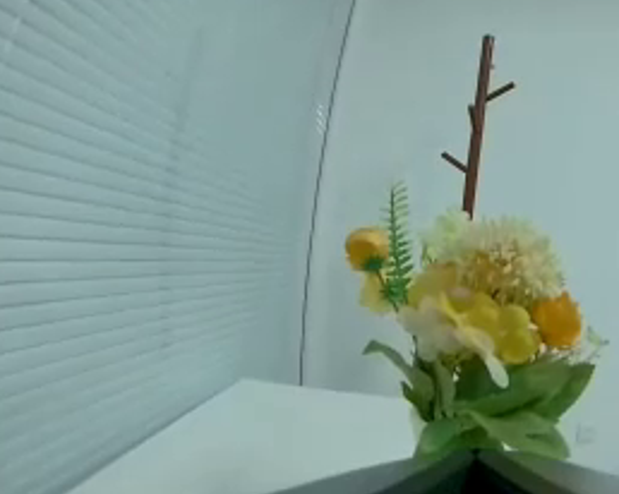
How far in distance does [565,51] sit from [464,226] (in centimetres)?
148.2

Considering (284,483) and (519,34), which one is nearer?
(284,483)

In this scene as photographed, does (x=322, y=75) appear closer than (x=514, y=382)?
No

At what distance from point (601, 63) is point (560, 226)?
72.3 centimetres

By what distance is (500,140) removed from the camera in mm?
1166

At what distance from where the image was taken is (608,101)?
3.341ft

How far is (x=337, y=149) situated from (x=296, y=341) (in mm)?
667

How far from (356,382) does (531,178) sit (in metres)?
0.991

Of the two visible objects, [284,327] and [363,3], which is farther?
[363,3]

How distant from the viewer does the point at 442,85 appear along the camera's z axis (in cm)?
124.4

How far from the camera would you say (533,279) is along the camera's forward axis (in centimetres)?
14.7

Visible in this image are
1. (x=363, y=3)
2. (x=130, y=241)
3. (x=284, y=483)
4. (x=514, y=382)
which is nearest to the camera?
(x=514, y=382)

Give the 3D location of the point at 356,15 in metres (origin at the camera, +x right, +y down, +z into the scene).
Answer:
(0.113, -0.848, 1.240)

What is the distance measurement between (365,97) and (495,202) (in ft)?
2.064

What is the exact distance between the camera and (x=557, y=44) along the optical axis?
109.8 centimetres

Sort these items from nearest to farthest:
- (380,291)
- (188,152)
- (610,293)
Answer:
(380,291) < (188,152) < (610,293)

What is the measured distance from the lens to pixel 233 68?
0.688 m

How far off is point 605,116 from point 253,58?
4.087 feet

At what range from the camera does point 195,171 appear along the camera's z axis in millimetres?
641

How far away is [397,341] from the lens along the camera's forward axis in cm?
123.9

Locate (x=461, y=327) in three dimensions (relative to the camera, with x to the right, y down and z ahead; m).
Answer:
(0.068, 0.038, 0.155)

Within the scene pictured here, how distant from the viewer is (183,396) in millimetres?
637

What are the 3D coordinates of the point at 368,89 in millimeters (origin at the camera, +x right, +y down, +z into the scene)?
(191, -596, 1330)
